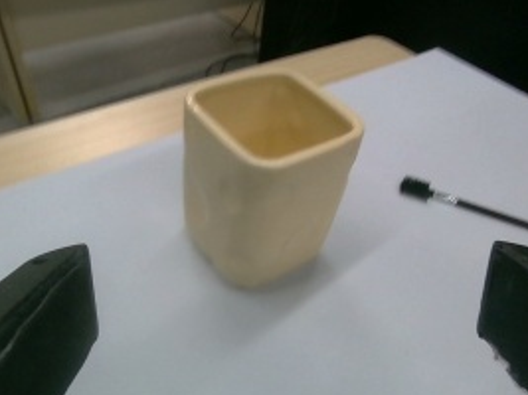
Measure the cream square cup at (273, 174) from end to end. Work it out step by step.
Physical span ≈ 13.2 cm
Endpoints: (273, 72), (273, 279)
Apparent span = 279 − 72 = 207 px
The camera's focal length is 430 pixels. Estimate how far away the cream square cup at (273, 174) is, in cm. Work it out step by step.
Distance = focal length × physical span ÷ apparent span = 430 × 13.2 ÷ 207 = 27.4 cm
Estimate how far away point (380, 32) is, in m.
1.321
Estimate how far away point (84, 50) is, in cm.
163.4
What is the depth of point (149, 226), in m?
0.317
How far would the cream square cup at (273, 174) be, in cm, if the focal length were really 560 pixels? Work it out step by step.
Distance = focal length × physical span ÷ apparent span = 560 × 13.2 ÷ 207 = 35.7 cm
